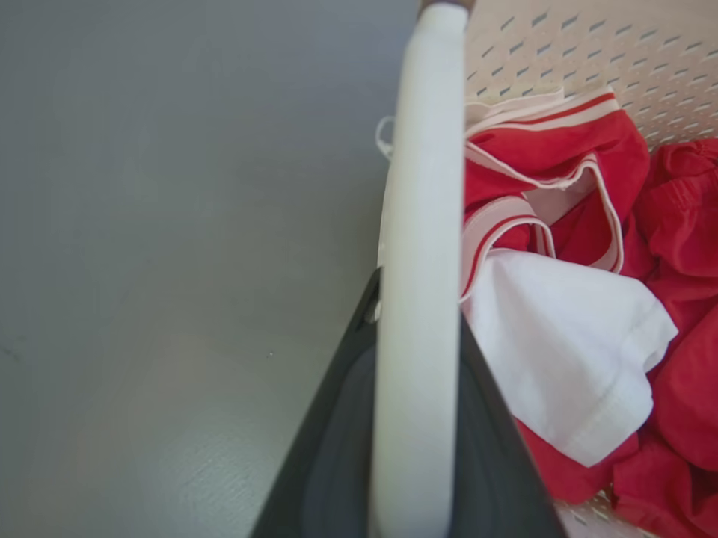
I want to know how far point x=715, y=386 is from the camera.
13.3 cm

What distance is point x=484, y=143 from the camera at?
14.0 cm

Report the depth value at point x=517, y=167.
14.1 cm

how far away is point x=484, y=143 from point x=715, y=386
13.8 cm

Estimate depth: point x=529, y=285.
12.9 cm

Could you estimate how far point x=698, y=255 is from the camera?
14.3 cm

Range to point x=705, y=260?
14.0 cm

